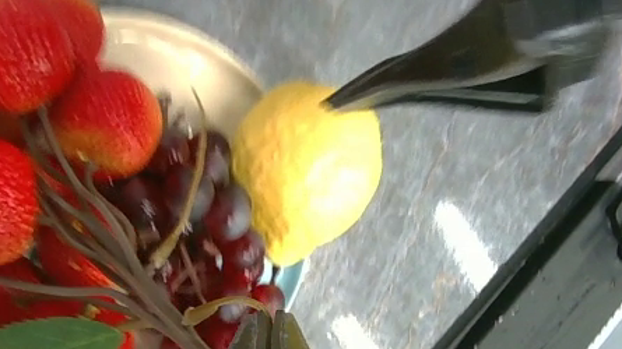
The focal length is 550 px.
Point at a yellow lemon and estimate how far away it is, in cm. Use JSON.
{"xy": [306, 159], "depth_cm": 24.1}
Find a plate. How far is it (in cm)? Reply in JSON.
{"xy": [171, 55], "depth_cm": 27.0}
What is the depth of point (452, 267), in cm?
40.7
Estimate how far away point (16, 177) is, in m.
0.17
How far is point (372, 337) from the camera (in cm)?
38.5
